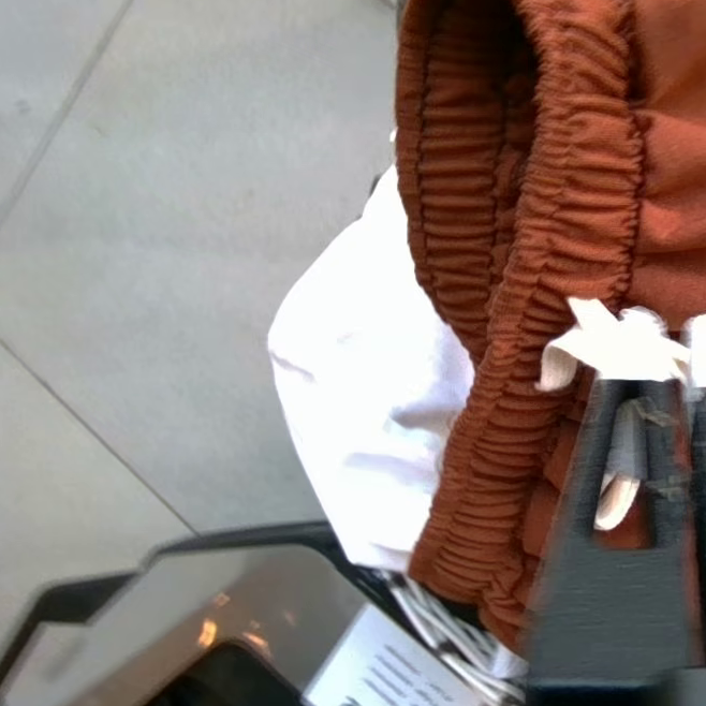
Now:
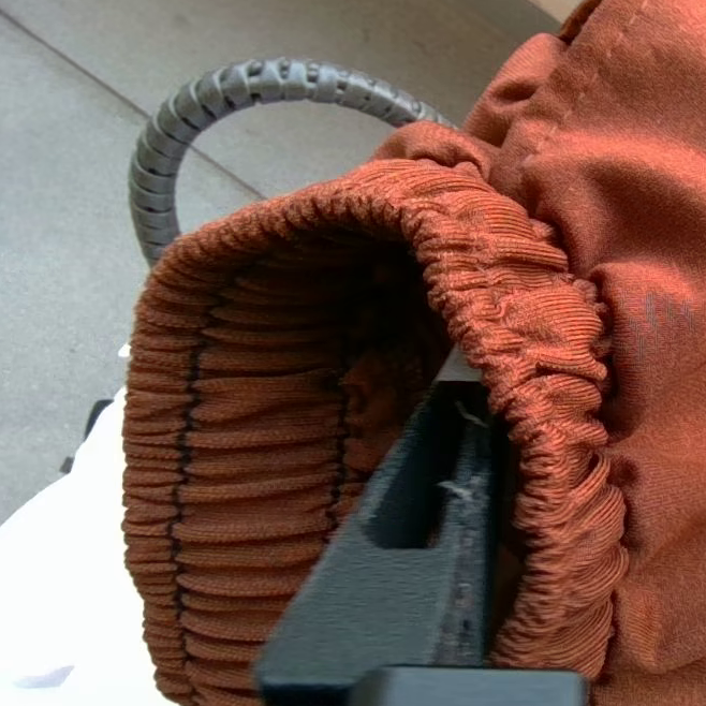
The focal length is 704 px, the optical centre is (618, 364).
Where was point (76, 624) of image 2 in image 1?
[368, 292]
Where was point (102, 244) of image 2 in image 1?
[363, 114]
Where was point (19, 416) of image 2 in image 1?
[312, 249]
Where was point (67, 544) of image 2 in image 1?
[361, 252]
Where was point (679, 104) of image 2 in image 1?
out of view
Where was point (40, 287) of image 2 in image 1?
[322, 150]
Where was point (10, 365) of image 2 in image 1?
[305, 210]
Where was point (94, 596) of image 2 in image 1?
[378, 275]
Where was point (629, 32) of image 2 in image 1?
out of view
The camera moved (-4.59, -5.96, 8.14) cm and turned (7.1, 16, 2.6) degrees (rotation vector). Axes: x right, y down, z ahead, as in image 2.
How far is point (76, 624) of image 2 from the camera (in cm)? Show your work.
In image 1: (368, 292)
Lens distortion: too large to triangulate
Depth ≈ 18.8 cm
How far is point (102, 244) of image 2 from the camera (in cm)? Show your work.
In image 1: (363, 114)
Lens distortion: too large to triangulate
Depth ≈ 57.7 cm
